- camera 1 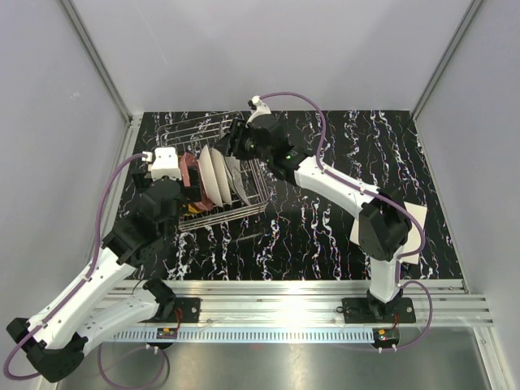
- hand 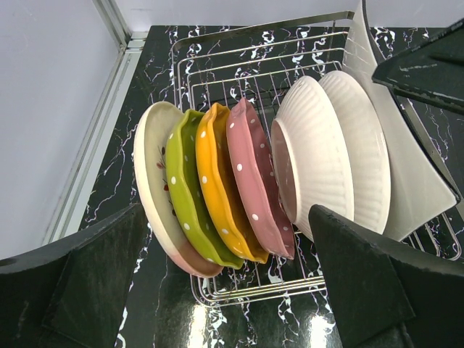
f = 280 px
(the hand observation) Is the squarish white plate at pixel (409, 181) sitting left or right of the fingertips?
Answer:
right
